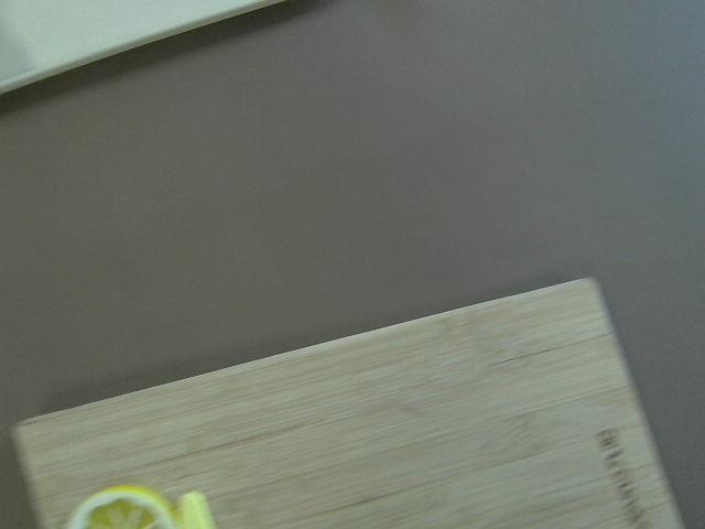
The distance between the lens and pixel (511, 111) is 32.3 centimetres.
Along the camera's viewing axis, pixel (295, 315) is 30.7 centimetres out.
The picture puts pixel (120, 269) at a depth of 31.2 centimetres.
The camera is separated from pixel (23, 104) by 32.8 centimetres.
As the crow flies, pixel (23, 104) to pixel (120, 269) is 12.8 centimetres.
